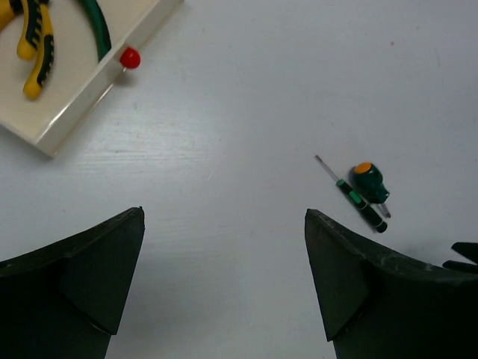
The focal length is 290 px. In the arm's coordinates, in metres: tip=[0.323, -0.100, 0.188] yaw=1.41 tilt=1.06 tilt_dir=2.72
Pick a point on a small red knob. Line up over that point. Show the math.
Small red knob: at (130, 59)
Spot straight below the gripper: (160, 216)
Error right in the image ≈ -0.040 m
Error up in the image ≈ 0.140 m
Image right, in the arm's axes = (cos(yaw), sin(yaw)) = (cos(1.41), sin(1.41)) = (0.160, 0.987)
Image up, in the arm's axes = (-sin(yaw), cos(yaw)) = (-0.987, 0.160)
Move = error right × image right + error up × image up = -0.040 × (0.160, 0.987) + 0.140 × (-0.987, 0.160) = (-0.145, -0.017) m
Goal = tip + move = (0.323, -0.100) + (-0.145, -0.017) = (0.178, -0.117) m
Distance to move = √((-0.145)² + (-0.017)²) = 0.146 m
Lined up to begin with (within 0.02 m)? 0.146 ≥ 0.02, so no
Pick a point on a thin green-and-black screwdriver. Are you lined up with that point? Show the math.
Thin green-and-black screwdriver: at (370, 216)
Spot straight below the gripper: (160, 216)
Error right in the image ≈ 0.282 m
Error up in the image ≈ 0.000 m
Image right, in the arm's axes = (cos(yaw), sin(yaw)) = (cos(1.41), sin(1.41)) = (0.160, 0.987)
Image up, in the arm's axes = (-sin(yaw), cos(yaw)) = (-0.987, 0.160)
Move = error right × image right + error up × image up = 0.282 × (0.160, 0.987) + 0.000 × (-0.987, 0.160) = (0.045, 0.278) m
Goal = tip + move = (0.323, -0.100) + (0.045, 0.278) = (0.368, 0.178) m
Distance to move = √(0.045² + 0.278²) = 0.282 m
Lined up (within 0.02 m)? 0.282 ≥ 0.02, so no
